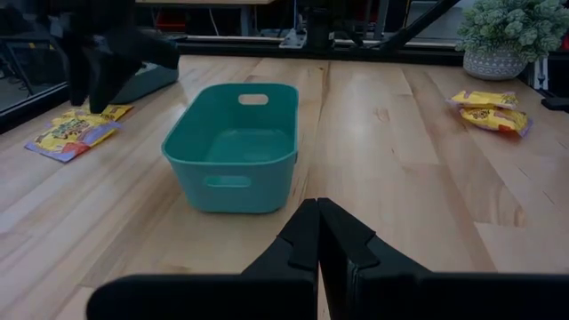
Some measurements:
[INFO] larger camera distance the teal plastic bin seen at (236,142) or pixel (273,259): teal plastic bin seen at (236,142)
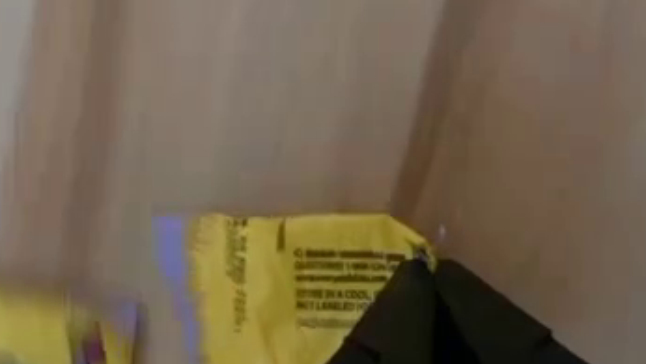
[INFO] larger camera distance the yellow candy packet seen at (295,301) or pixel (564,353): yellow candy packet seen at (295,301)
